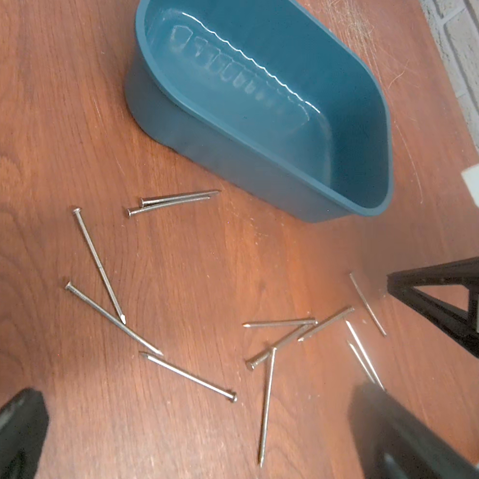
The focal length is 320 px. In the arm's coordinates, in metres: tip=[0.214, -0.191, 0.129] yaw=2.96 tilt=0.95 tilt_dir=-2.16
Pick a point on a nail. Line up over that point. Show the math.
Nail: at (75, 210)
Where the gripper would land: (104, 367)
Gap right in the picture ≈ -0.029 m
Gap up in the picture ≈ 0.088 m
Picture right, in the arm's axes = (cos(yaw), sin(yaw)) = (cos(2.96), sin(2.96)) = (-0.984, 0.181)
Picture up, in the arm's axes = (-sin(yaw), cos(yaw)) = (-0.181, -0.984)
Move = gap right * picture right + gap up * picture up = -0.029 * (-0.984, 0.181) + 0.088 * (-0.181, -0.984) = (0.013, -0.092) m
New position = tip + move = (0.214, -0.191) + (0.013, -0.092) = (0.227, -0.283) m
Length of the move = sqrt(0.013^2 + (-0.092)^2) = 0.093 m
Lined up before the move (within 0.02 m)? 0.093 >= 0.02, so no
